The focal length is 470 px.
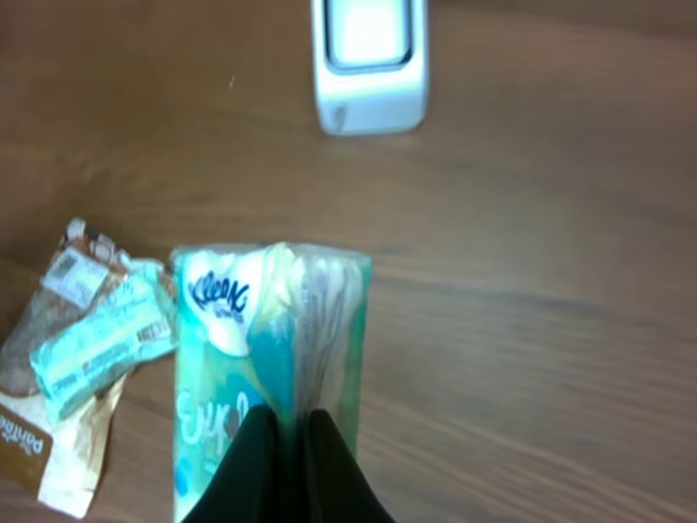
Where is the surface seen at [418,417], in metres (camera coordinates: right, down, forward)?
(0.055, 0.123, 0.378)

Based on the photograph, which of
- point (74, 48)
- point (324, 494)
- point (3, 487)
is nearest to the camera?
point (324, 494)

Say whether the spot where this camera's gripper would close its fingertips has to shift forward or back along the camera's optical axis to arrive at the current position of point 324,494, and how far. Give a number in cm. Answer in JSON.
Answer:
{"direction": "back", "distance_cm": 3.2}

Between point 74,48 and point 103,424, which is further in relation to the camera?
point 74,48

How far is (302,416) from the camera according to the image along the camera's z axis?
0.089 meters

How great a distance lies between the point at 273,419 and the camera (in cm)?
9.1

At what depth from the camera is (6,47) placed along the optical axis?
0.506 m

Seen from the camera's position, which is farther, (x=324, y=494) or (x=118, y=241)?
(x=118, y=241)

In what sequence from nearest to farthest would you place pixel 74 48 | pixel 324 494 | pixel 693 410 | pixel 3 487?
1. pixel 324 494
2. pixel 693 410
3. pixel 3 487
4. pixel 74 48

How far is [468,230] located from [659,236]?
0.146m

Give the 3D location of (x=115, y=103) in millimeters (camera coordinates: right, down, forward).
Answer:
(-246, -167, 473)

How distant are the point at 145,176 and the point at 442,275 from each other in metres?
0.298

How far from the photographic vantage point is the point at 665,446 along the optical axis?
36.0cm

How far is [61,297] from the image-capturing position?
1.291 ft

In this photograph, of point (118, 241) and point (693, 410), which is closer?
point (693, 410)

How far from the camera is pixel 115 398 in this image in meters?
0.397

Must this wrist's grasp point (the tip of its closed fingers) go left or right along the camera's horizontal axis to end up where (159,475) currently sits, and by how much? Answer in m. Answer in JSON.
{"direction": "left", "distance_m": 0.151}

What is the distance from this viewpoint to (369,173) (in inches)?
16.90

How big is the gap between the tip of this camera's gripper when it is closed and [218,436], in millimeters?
19

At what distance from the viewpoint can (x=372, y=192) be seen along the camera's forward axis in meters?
0.425

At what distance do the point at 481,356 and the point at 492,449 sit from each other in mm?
70

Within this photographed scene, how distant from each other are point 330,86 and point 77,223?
0.266m

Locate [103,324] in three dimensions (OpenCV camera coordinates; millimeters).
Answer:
(-202, 52, 370)

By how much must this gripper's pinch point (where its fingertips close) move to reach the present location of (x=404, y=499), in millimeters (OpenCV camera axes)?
(51, 148, 271)

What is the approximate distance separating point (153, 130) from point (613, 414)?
475 millimetres

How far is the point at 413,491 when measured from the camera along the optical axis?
36.6 cm

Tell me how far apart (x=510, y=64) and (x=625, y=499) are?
0.363 meters
